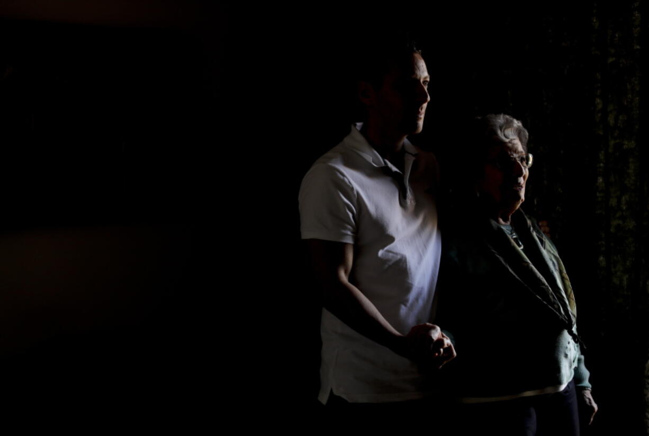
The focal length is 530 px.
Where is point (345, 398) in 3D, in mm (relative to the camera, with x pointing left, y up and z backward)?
(-60, -505, -1475)

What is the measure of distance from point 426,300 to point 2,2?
1.72 meters

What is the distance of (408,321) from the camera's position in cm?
148

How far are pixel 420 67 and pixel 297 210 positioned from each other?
2.53ft

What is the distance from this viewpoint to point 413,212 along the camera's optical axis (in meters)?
1.55

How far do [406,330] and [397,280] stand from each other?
0.14 meters

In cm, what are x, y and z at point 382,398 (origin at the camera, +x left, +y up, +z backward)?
(-16, -50, -146)

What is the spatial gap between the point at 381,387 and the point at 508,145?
79cm

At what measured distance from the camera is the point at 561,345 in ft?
4.94

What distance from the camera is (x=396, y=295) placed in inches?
58.2

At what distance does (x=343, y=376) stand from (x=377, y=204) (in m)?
0.49

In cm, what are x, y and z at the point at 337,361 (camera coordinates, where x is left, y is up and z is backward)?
(-4, -41, -152)

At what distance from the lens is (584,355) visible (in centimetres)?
193

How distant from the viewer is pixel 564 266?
1783 mm

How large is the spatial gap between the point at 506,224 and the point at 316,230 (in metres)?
0.62

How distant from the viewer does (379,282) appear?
1.48 metres

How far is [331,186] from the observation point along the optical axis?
4.76ft

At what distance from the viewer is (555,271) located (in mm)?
1588
